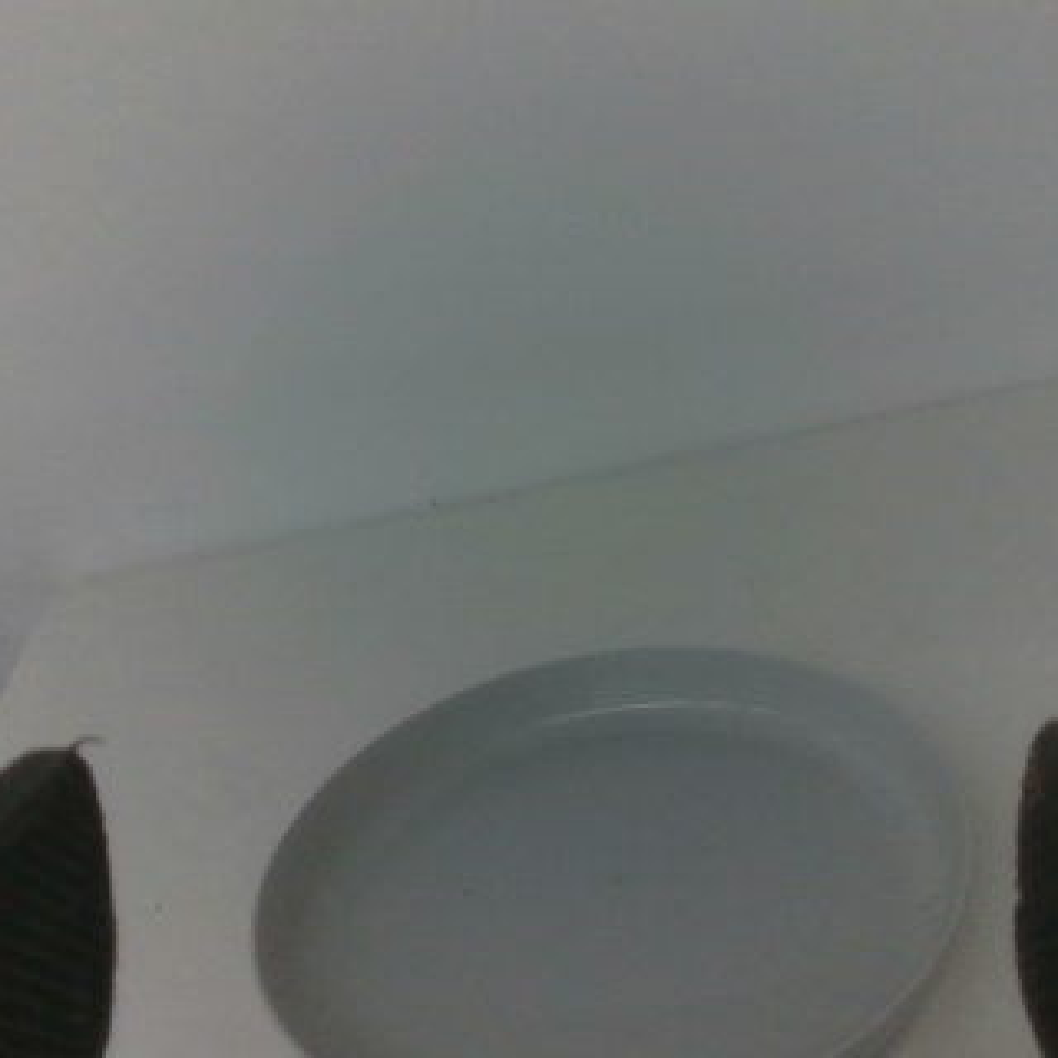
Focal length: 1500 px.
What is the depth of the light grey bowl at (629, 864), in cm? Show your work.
Actual size ≈ 19.0 cm
Edge pixels: (276, 853), (967, 853)
Apparent size = 967 − 276 = 691 px
Depth = focal length × actual size ÷ apparent size = 1500 × 19.0 ÷ 691 = 41.2 cm
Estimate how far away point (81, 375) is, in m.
0.62
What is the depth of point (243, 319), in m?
0.62
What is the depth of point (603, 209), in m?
0.61
